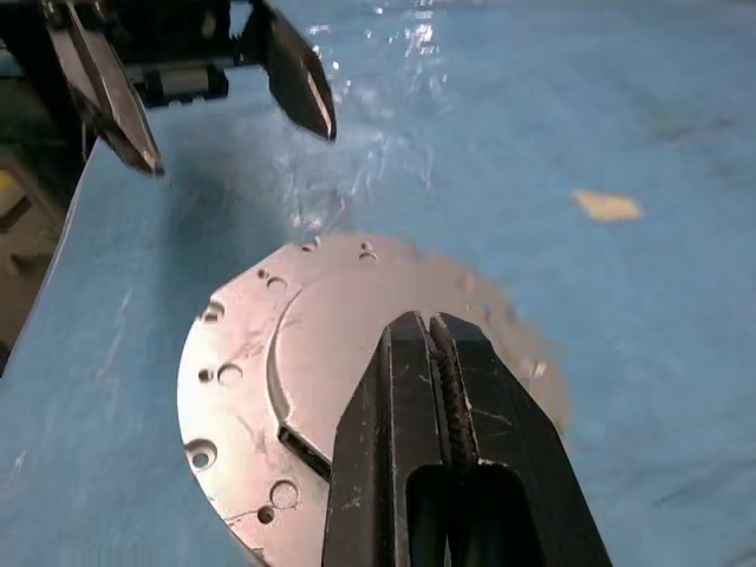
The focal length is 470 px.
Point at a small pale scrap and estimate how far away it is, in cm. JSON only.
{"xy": [605, 207], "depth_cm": 23.1}
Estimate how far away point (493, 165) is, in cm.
26.2
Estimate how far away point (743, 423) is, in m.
0.151
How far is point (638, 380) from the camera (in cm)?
16.4
